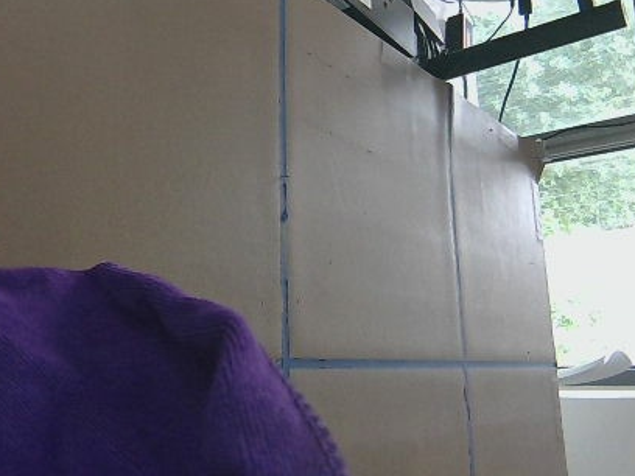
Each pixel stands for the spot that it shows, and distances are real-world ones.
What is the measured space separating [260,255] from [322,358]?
0.435ft

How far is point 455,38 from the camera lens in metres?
1.327

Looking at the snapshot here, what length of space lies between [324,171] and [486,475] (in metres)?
0.511

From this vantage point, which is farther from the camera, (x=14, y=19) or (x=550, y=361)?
(x=550, y=361)

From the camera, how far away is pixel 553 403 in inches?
50.61

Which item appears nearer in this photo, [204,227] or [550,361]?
[204,227]

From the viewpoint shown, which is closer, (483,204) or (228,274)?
(228,274)

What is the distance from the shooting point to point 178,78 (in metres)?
0.587

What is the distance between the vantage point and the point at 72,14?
0.500 metres

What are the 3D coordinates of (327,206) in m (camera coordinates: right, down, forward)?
(0.010, -0.034, 0.760)

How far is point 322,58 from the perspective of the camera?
788 millimetres

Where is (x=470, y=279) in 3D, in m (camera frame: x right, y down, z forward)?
(0.217, 0.058, 1.059)

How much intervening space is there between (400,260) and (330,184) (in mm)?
167

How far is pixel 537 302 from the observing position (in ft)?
4.241

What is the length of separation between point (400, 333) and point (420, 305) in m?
0.067

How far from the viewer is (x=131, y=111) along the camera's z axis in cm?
53.9

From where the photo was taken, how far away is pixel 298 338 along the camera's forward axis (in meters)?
0.686

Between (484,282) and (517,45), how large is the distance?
14.20 inches

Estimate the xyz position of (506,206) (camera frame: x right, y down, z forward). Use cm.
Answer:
(31.2, -5.4, 123.0)

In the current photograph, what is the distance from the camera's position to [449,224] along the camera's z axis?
3.348 ft

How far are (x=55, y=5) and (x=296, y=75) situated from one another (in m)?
0.299

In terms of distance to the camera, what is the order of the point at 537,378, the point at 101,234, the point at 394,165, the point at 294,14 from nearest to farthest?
the point at 101,234, the point at 294,14, the point at 394,165, the point at 537,378

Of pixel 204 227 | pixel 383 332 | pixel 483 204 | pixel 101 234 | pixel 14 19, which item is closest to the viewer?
pixel 14 19
